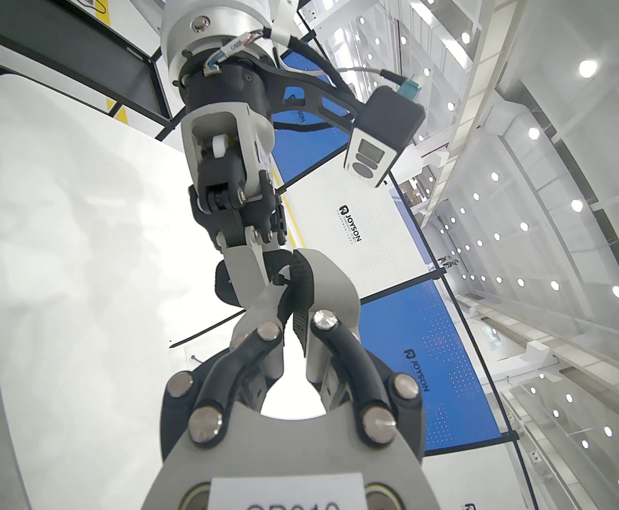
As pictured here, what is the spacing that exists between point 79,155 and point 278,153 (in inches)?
53.77

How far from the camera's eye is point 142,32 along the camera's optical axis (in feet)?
4.625

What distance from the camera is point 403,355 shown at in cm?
134.9

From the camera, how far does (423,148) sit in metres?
3.479

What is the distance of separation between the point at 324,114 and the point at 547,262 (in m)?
4.326

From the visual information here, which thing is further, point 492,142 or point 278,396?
point 492,142

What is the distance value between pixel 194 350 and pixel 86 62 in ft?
2.669

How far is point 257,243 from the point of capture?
0.139 metres

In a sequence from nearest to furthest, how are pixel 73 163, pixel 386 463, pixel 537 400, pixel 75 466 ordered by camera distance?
1. pixel 386 463
2. pixel 75 466
3. pixel 73 163
4. pixel 537 400

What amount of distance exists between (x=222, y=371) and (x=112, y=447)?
0.253 meters

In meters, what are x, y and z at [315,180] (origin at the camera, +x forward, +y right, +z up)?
(1.465, 0.071, 0.379)

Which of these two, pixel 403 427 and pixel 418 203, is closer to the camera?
pixel 403 427

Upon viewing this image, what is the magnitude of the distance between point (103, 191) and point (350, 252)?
123.1cm

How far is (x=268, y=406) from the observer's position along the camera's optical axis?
395mm

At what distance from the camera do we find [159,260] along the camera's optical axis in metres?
0.332

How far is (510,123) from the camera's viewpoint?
8.572 feet

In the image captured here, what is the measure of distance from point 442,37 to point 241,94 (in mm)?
3680

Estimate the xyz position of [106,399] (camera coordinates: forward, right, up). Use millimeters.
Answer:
(212, -187, -151)

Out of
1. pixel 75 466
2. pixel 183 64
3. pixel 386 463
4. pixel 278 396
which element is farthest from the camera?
pixel 278 396

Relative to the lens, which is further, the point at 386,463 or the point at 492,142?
the point at 492,142

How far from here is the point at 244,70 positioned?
144 mm

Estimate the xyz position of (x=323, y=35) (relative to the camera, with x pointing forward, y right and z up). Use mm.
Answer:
(3274, 281, 2907)

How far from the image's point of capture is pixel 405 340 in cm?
134.6
